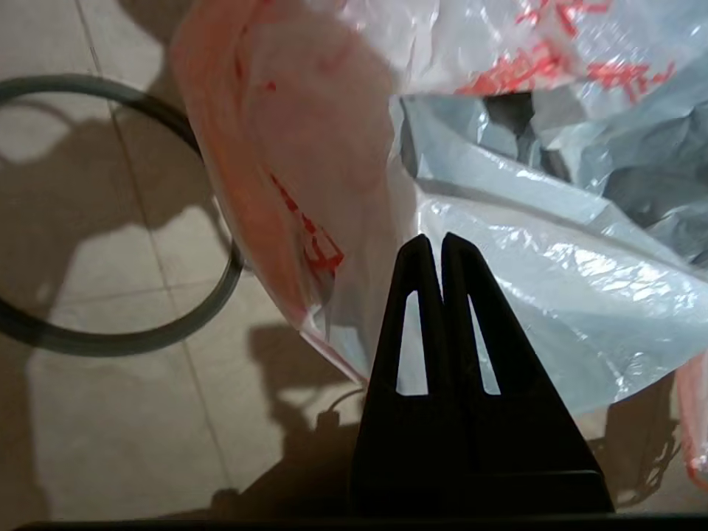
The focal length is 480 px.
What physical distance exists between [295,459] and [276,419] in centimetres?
6.8

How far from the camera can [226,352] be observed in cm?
52.8

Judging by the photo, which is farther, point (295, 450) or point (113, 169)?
point (295, 450)

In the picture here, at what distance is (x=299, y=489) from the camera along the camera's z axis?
2.022 feet

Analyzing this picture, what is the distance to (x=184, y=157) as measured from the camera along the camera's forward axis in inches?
17.53

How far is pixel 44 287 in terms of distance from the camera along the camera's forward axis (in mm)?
487

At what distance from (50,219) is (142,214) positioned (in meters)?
0.08

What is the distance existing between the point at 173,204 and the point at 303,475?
1.217ft

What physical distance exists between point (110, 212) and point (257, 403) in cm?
25.8

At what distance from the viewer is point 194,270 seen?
0.49m

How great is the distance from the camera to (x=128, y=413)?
0.55m

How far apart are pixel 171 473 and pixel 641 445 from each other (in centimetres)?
68.9

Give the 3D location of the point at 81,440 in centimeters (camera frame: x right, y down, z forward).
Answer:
(-30.5, 19.7, 55.8)

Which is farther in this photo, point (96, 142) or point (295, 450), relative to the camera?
point (295, 450)

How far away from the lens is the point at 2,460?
1.804ft

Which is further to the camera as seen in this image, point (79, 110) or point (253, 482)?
point (253, 482)

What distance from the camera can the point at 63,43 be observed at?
1.321 ft

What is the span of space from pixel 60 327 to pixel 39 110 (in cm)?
21.0

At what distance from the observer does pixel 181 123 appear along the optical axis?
437 millimetres

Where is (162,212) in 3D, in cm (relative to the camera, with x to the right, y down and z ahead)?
(-17.8, -4.9, 46.3)

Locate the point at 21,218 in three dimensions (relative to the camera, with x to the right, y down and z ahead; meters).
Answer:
(-0.301, -0.042, 0.458)
